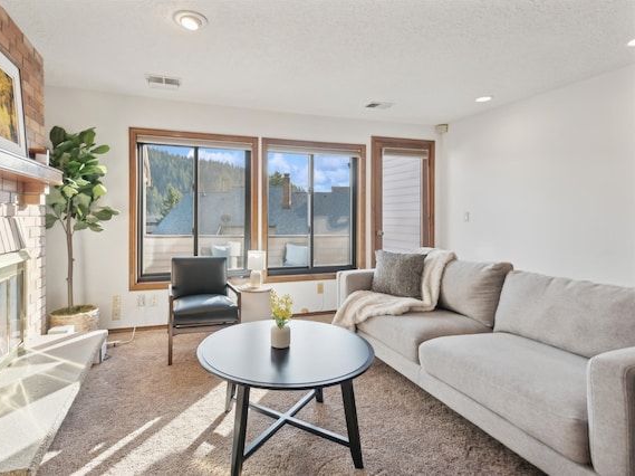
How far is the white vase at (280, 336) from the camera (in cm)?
194.5
